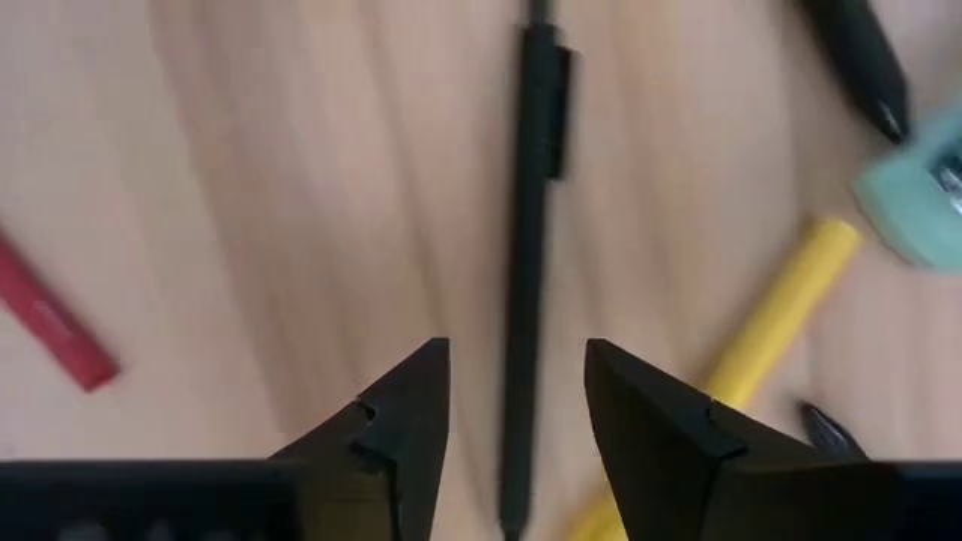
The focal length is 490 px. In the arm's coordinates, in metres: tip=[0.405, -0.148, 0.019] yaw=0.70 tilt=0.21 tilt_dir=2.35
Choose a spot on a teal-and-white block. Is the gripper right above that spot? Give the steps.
Teal-and-white block: at (923, 179)
Going straight down, the gripper lands at: (518, 336)
Gap right in the picture ≈ 0.091 m
Gap up in the picture ≈ 0.040 m
Picture right, in the arm's axes = (cos(yaw), sin(yaw)) = (cos(0.70), sin(0.70)) = (0.765, 0.644)
Picture up, in the arm's axes = (-sin(yaw), cos(yaw)) = (-0.644, 0.765)
Move = gap right * picture right + gap up * picture up = 0.091 * (0.765, 0.644) + 0.040 * (-0.644, 0.765) = (0.044, 0.089) m
New position = tip + move = (0.405, -0.148) + (0.044, 0.089) = (0.449, -0.059) m
Length of the move = sqrt(0.044^2 + 0.089^2) = 0.099 m
Lined up (within 0.02 m)? 0.099 >= 0.02, so no
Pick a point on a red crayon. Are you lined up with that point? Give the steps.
Red crayon: at (53, 323)
Going straight down, the gripper lands at: (518, 336)
Gap right in the picture ≈ -0.122 m
Gap up in the picture ≈ 0.003 m
Picture right, in the arm's axes = (cos(yaw), sin(yaw)) = (cos(0.70), sin(0.70)) = (0.765, 0.644)
Picture up, in the arm's axes = (-sin(yaw), cos(yaw)) = (-0.644, 0.765)
Move = gap right * picture right + gap up * picture up = -0.122 * (0.765, 0.644) + 0.003 * (-0.644, 0.765) = (-0.095, -0.076) m
New position = tip + move = (0.405, -0.148) + (-0.095, -0.076) = (0.310, -0.224) m
Length of the move = sqrt((-0.095)^2 + (-0.076)^2) = 0.122 m
Lined up (within 0.02 m)? 0.122 >= 0.02, so no
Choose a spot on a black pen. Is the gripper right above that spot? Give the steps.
Black pen: at (534, 226)
Going straight down, the gripper lands at: (518, 336)
Gap right in the picture ≈ 0.003 m
Gap up in the picture ≈ 0.029 m
Picture right, in the arm's axes = (cos(yaw), sin(yaw)) = (cos(0.70), sin(0.70)) = (0.765, 0.644)
Picture up, in the arm's axes = (-sin(yaw), cos(yaw)) = (-0.644, 0.765)
Move = gap right * picture right + gap up * picture up = 0.003 * (0.765, 0.644) + 0.029 * (-0.644, 0.765) = (-0.016, 0.024) m
New position = tip + move = (0.405, -0.148) + (-0.016, 0.024) = (0.389, -0.124) m
Length of the move = sqrt((-0.016)^2 + 0.024^2) = 0.029 m
Lined up (within 0.02 m)? 0.029 >= 0.02, so no
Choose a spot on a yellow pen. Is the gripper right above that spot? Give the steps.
Yellow pen: at (782, 316)
Going straight down, the gripper lands at: (518, 336)
Gap right in the picture ≈ 0.065 m
Gap up in the picture ≈ 0.006 m
Picture right, in the arm's axes = (cos(yaw), sin(yaw)) = (cos(0.70), sin(0.70)) = (0.765, 0.644)
Picture up, in the arm's axes = (-sin(yaw), cos(yaw)) = (-0.644, 0.765)
Move = gap right * picture right + gap up * picture up = 0.065 * (0.765, 0.644) + 0.006 * (-0.644, 0.765) = (0.046, 0.046) m
New position = tip + move = (0.405, -0.148) + (0.046, 0.046) = (0.451, -0.102) m
Length of the move = sqrt(0.046^2 + 0.046^2) = 0.065 m
Lined up (within 0.02 m)? 0.065 >= 0.02, so no
